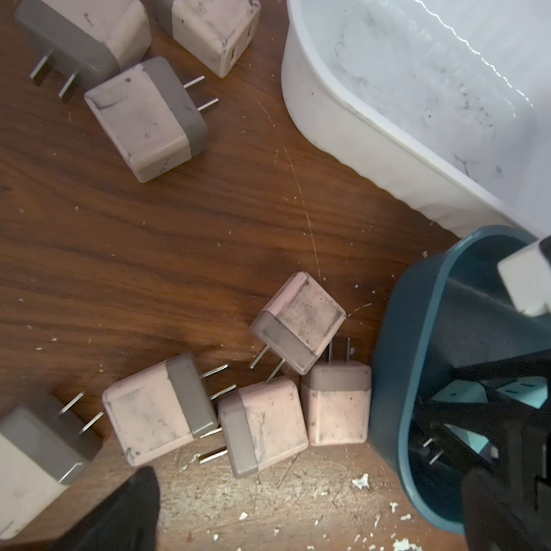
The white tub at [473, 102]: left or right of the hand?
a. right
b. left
a
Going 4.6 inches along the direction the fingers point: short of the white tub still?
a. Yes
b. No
a
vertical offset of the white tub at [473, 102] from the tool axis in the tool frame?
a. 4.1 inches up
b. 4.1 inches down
a
